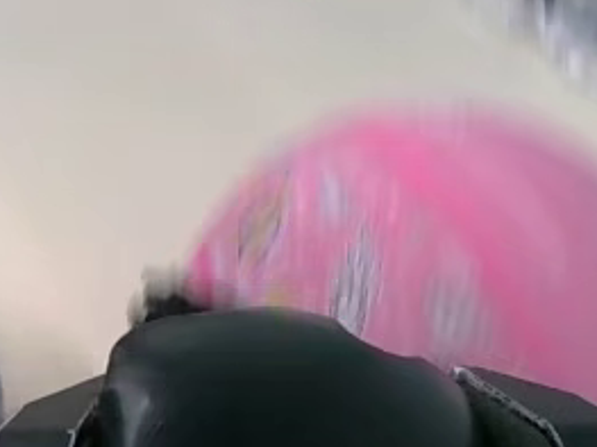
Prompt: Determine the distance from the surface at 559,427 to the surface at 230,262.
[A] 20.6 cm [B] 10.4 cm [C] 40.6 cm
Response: A

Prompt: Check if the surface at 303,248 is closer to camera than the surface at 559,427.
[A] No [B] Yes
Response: A

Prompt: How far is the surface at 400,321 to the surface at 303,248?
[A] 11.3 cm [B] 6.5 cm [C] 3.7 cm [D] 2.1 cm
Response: C

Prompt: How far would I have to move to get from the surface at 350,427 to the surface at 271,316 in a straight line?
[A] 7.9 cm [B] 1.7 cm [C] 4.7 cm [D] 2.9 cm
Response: B

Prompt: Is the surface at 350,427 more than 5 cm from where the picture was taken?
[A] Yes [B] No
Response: A

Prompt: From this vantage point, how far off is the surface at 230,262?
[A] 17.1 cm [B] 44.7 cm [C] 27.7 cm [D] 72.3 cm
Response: C

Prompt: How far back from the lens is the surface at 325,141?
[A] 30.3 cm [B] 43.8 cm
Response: A

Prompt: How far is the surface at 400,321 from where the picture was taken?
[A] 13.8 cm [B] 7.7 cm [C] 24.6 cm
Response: C

